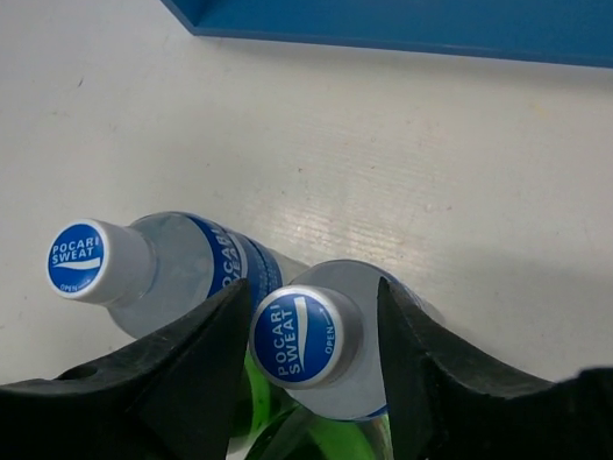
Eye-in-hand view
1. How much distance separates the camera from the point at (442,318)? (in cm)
I'd say 31.0 cm.
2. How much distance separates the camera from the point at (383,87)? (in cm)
I'd say 36.5 cm.
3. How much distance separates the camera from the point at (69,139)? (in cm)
I'd say 47.3 cm.
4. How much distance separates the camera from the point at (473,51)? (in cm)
I'd say 33.9 cm.
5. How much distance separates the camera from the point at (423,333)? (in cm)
I'd say 9.6 cm.
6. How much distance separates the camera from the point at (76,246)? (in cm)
I'd say 16.2 cm.
